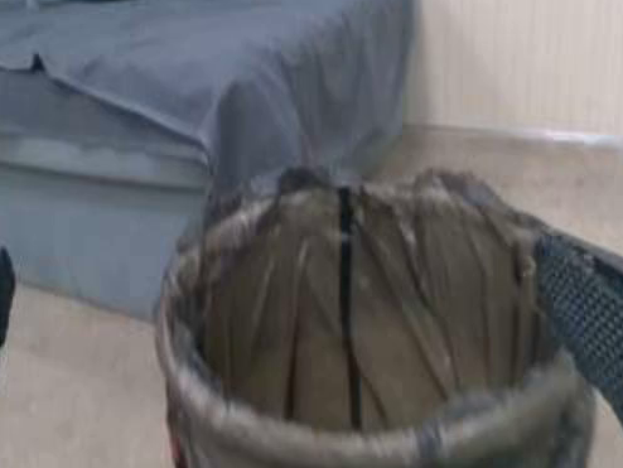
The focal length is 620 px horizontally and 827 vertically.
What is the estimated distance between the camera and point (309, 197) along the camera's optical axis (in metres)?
0.458

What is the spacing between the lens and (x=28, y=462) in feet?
2.023

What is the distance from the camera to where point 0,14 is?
1.167 m

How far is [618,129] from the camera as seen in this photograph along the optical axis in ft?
4.232

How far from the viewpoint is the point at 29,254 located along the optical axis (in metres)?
0.919

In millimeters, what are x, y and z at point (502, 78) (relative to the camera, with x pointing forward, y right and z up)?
(1337, 386, 239)

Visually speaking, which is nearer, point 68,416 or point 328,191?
point 328,191

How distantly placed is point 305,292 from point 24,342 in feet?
1.729

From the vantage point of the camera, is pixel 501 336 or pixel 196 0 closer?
pixel 501 336

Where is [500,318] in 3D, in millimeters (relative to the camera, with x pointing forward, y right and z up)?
(406, 115, -40)

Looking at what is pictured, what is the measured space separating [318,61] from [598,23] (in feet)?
2.174

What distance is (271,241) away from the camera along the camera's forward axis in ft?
1.457

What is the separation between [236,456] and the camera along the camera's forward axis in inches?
11.35

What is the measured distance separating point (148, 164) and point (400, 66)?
0.619 m

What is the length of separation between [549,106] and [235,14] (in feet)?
2.367

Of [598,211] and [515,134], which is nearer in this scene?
[598,211]

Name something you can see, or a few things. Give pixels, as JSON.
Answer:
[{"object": "trash bin", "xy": [372, 429]}]

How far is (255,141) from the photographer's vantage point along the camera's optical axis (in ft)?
2.252
